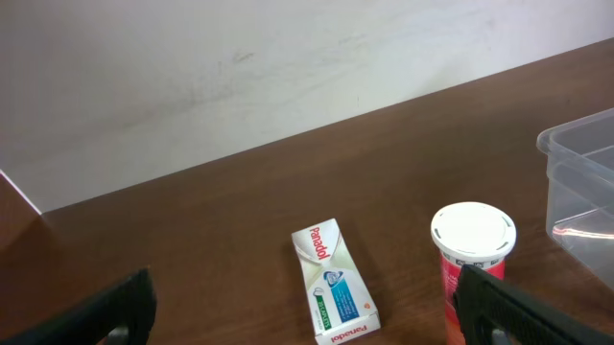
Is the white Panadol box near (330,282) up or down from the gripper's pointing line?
down
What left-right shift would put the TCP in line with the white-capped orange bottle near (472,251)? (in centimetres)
right by 7.3cm
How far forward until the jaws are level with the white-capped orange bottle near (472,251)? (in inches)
approx. 1.4in
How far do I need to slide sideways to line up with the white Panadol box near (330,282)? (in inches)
right by 0.8in
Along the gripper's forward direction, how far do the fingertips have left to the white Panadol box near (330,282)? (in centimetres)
approx. 13.1cm
